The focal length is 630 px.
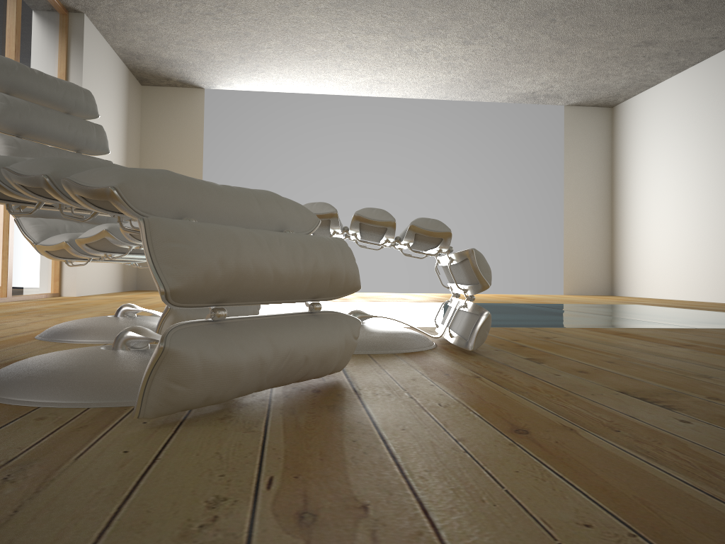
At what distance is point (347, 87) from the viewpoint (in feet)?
24.5

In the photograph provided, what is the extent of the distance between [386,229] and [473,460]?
1074mm

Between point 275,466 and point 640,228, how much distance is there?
760 centimetres

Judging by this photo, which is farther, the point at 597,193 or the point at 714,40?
the point at 597,193

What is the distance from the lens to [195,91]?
24.9 feet

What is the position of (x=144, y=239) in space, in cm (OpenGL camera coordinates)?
(-31, 2, -88)

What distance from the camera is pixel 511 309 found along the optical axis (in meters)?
4.22

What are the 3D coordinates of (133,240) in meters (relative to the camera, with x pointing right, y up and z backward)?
(-0.69, 0.04, -1.90)

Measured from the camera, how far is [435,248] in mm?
1866

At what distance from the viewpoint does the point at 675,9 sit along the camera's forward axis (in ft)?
17.0

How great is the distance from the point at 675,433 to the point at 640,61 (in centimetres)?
645

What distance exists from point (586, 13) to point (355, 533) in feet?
18.3

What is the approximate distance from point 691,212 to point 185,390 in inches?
266

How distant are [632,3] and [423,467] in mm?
5344

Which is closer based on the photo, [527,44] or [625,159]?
[527,44]

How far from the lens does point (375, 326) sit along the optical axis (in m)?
1.95

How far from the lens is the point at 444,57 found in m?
6.39

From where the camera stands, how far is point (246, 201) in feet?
3.90

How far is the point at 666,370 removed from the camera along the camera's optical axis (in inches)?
59.8

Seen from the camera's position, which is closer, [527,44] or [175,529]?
[175,529]

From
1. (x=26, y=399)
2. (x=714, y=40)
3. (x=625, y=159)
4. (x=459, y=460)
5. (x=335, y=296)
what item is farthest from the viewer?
(x=625, y=159)

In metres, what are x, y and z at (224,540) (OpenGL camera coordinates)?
(-0.11, -0.24, -0.52)

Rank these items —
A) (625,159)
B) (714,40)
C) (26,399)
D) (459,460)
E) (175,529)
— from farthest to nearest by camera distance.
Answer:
(625,159) > (714,40) > (26,399) > (459,460) > (175,529)
